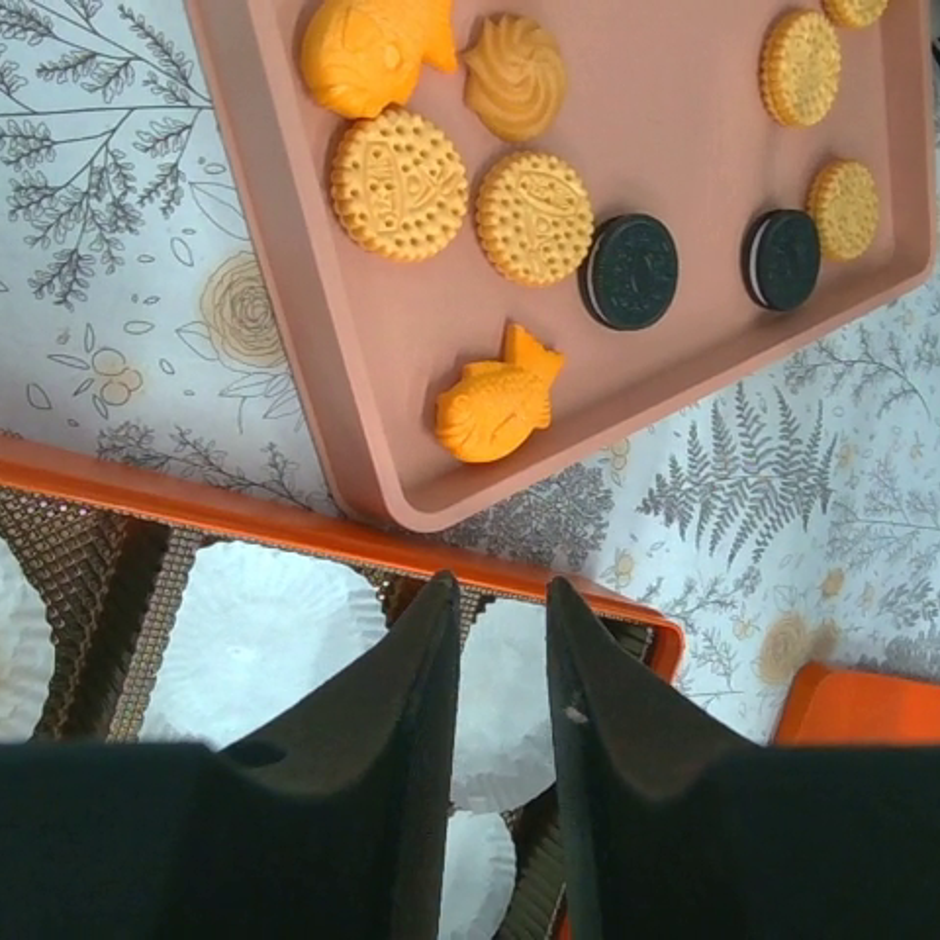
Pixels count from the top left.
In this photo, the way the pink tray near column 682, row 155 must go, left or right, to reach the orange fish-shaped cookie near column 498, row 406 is left.
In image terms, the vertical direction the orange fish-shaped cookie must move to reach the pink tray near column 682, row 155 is up.
